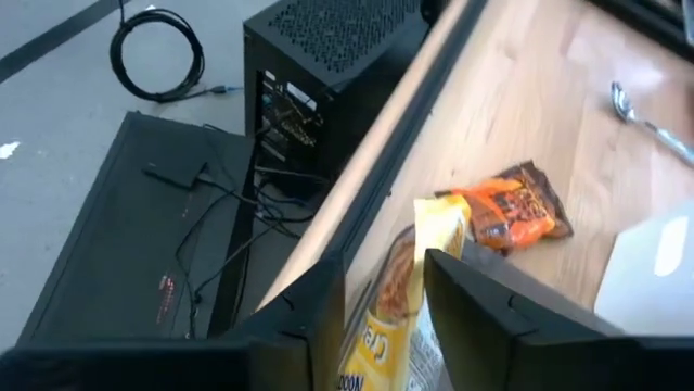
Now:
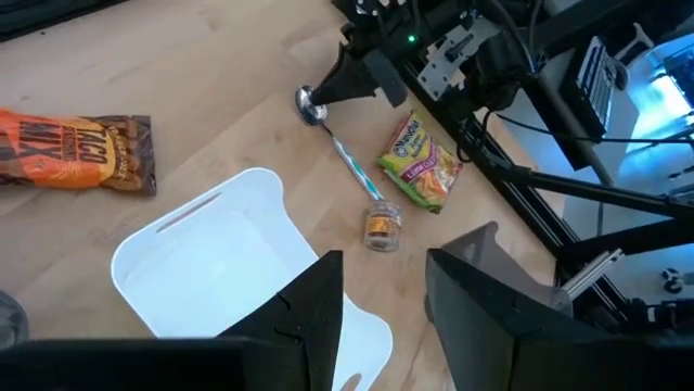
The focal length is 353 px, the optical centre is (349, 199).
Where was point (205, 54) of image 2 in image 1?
[523, 86]
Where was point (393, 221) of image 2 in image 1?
out of view
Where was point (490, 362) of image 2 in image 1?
on the gripper
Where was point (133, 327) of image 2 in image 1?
hidden
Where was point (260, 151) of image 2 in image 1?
[608, 165]
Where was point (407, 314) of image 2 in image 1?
out of view
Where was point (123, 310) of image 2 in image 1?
hidden
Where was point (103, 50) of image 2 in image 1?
[467, 111]
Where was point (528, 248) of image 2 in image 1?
out of view
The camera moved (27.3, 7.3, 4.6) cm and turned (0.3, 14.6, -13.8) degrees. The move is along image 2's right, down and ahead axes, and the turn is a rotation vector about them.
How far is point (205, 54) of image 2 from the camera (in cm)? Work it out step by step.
Match in image 1: (523, 86)
Lens distortion: small
Without the rotation = (523, 86) rotated by (-0.3, -14.6, 13.8) degrees = (441, 129)
Disparity in x = 441 − 205 = 236 px
Pixels from centre = 441 − 349 = 92 px
Depth = (focal length × move right − pixels from centre × move ahead) / disparity = (353 × 27.3 − 92 × 4.6) / 236 = (9636.9 − 423.2) / 236 = 9213.7 / 236 = 39.0 cm
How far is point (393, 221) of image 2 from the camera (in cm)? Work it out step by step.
Match in image 1: out of view, so can't triangulate
Depth ≈ 40.7 cm
